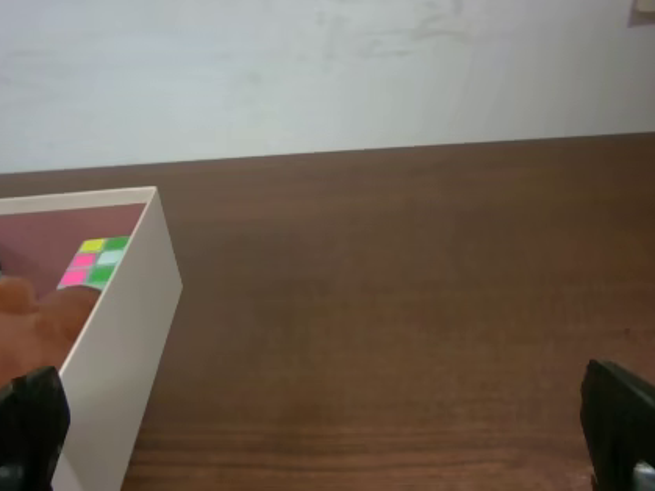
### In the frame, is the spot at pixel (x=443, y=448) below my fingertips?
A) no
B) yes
B) yes

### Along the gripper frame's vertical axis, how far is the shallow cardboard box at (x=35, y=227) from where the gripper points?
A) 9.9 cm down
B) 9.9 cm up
A) 9.9 cm down

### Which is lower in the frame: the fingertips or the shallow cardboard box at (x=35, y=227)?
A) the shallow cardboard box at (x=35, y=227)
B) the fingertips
B) the fingertips

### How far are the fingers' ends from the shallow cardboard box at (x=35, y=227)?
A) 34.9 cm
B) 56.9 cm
A) 34.9 cm

